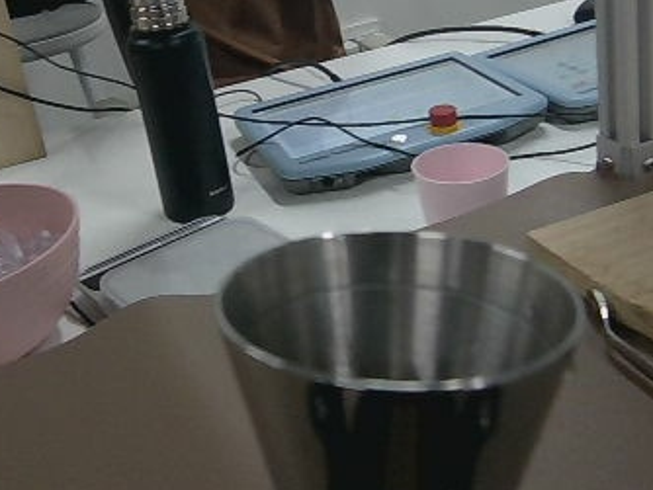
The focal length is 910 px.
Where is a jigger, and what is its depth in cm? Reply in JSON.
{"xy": [399, 356], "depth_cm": 19.3}
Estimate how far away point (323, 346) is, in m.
0.19
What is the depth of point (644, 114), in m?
0.58
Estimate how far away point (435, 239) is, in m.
0.20
